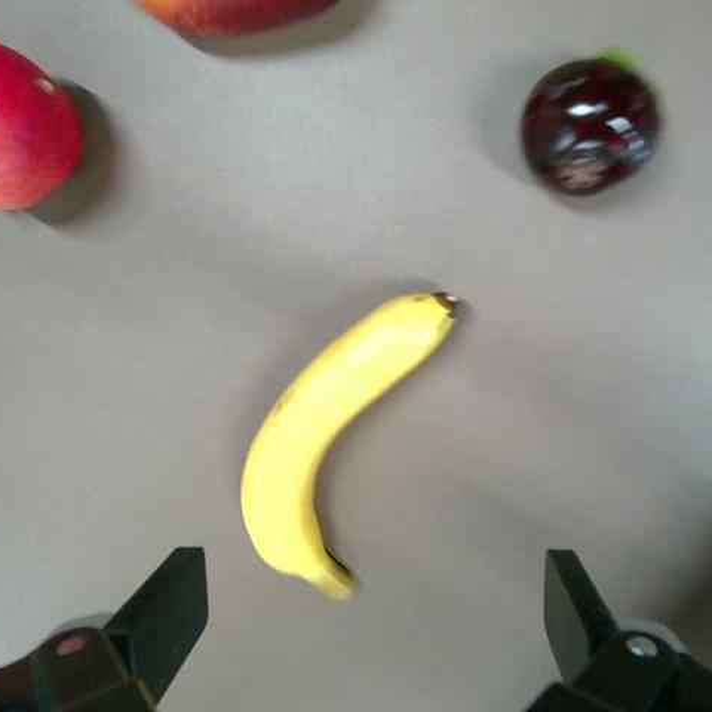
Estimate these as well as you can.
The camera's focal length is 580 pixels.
jaw alignment to the apple seen at (6, 126) (inches; count right and down as positive)	(-7, -6)
the banana fingertip range (inches)	6
jaw tips to the apple seen at (6, 126) forward along the gripper's axis (inches)	4
